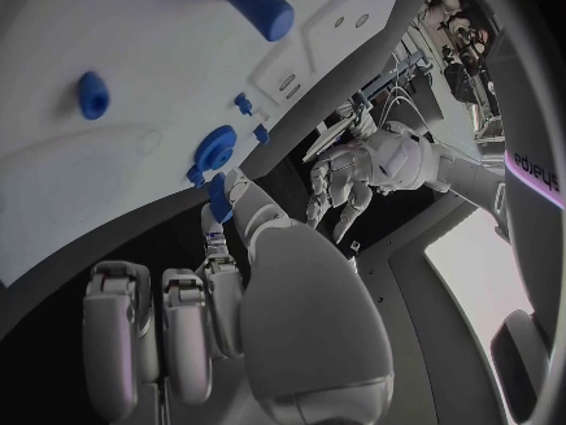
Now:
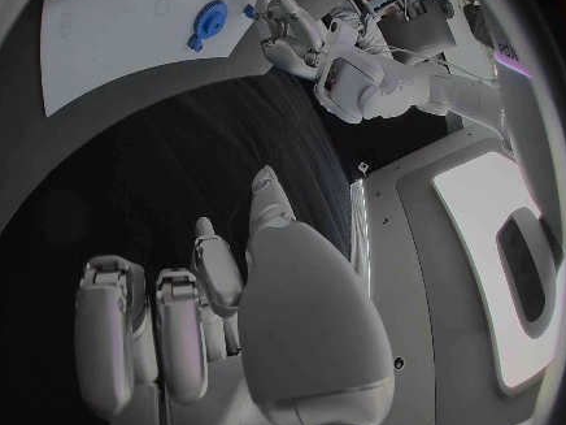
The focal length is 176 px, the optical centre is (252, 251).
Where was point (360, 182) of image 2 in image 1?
[352, 262]
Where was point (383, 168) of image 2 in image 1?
[374, 244]
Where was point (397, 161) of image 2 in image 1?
[388, 236]
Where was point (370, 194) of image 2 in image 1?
[363, 273]
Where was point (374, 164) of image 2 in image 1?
[366, 242]
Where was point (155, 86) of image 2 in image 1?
[146, 221]
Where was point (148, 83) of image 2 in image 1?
[138, 221]
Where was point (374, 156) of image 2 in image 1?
[365, 234]
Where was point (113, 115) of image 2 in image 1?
[96, 257]
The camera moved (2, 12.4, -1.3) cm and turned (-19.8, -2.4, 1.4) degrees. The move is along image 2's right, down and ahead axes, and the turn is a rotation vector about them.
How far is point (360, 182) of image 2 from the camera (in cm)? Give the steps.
Same point in image 1: (352, 262)
Lens distortion: too large to triangulate
Depth ≈ 292.5 cm
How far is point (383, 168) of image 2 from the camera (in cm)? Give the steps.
Same point in image 1: (374, 244)
Lens distortion: too large to triangulate
Depth ≈ 261.3 cm
